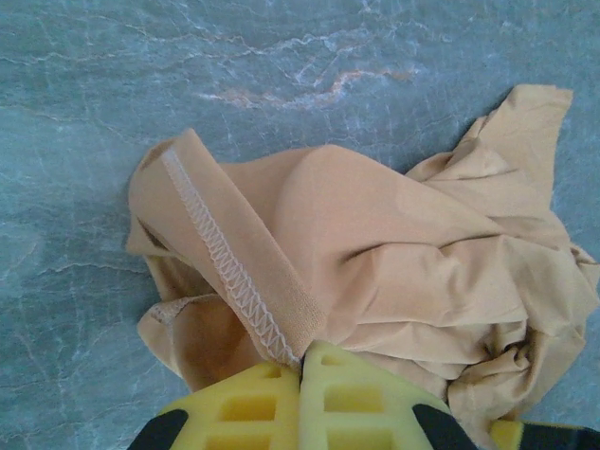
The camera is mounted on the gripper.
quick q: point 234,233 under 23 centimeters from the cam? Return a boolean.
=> True
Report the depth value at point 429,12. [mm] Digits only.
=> 303
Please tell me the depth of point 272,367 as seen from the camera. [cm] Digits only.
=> 7.9
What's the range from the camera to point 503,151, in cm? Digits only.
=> 33.8
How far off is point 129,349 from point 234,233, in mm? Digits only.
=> 132
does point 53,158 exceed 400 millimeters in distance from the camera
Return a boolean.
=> False
